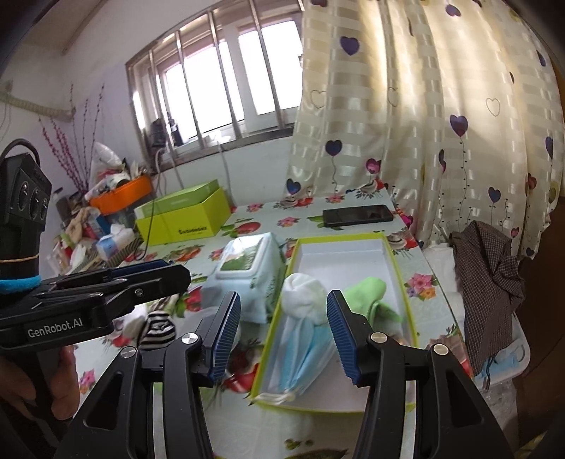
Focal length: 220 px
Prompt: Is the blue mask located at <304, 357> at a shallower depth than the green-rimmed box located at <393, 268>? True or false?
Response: true

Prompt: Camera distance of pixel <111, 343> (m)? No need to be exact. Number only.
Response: 0.26

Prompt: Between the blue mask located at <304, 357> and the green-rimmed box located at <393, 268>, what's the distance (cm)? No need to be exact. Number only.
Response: 18

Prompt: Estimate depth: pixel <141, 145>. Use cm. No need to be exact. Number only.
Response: 68

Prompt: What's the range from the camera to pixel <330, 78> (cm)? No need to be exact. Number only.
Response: 38

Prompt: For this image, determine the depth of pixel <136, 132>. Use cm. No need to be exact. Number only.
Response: 65

